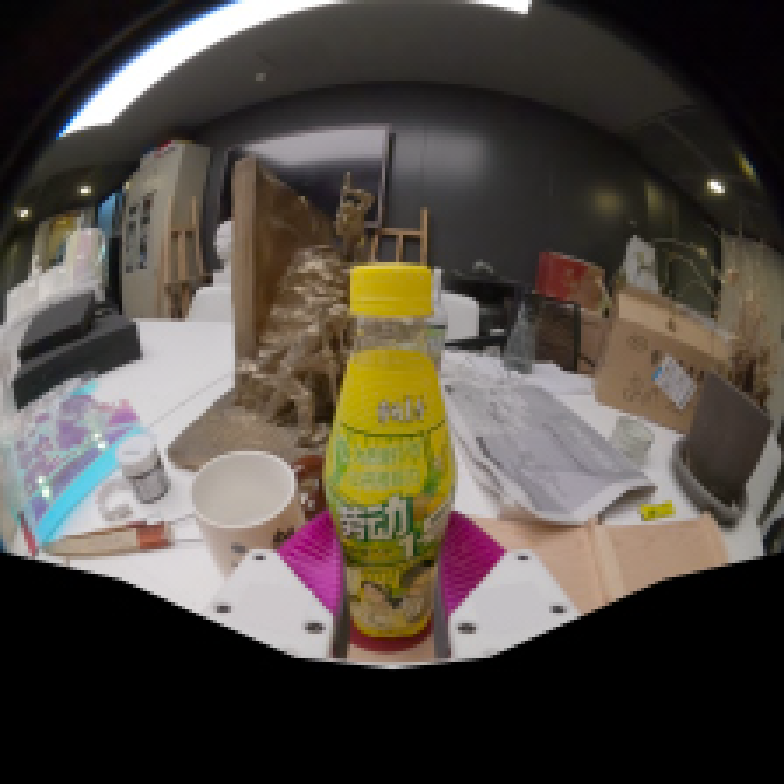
width (the yellow bottle seen at (390, 460)) = 0.046 m
measured depth of the yellow bottle seen at (390, 460) = 0.103 m
